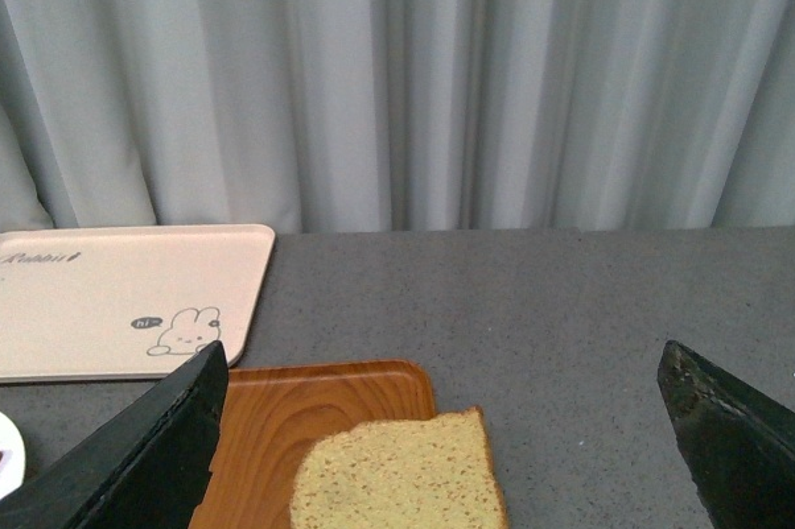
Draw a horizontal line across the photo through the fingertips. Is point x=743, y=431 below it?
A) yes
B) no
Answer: A
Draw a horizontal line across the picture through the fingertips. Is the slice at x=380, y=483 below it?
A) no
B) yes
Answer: B
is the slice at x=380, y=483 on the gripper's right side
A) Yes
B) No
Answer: B
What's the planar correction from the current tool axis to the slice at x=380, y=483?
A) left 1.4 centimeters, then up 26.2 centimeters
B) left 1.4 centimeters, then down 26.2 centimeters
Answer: B
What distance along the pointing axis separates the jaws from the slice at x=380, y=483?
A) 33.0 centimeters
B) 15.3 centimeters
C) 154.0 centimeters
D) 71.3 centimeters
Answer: B
